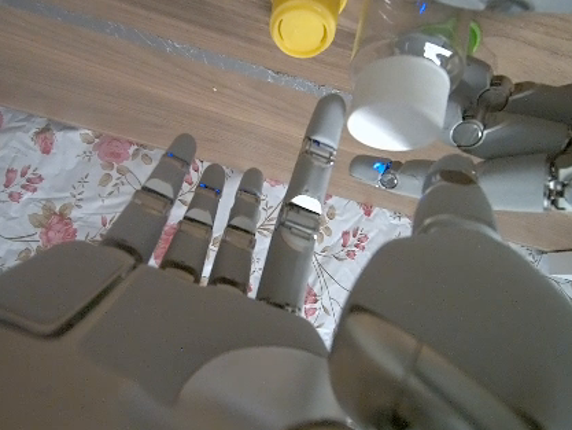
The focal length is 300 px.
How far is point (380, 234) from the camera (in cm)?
58.5
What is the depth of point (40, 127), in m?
0.507
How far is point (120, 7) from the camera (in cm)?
25.7
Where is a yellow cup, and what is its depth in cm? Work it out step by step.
Location: (310, 3)
Endpoints: (272, 8), (343, 8)
Size in the image = 343 − 272 = 71 px
Real size ≈ 4.6 cm
Distance = focal length × real size / size in the image = 300 × 4.6 / 71 = 19.4 cm
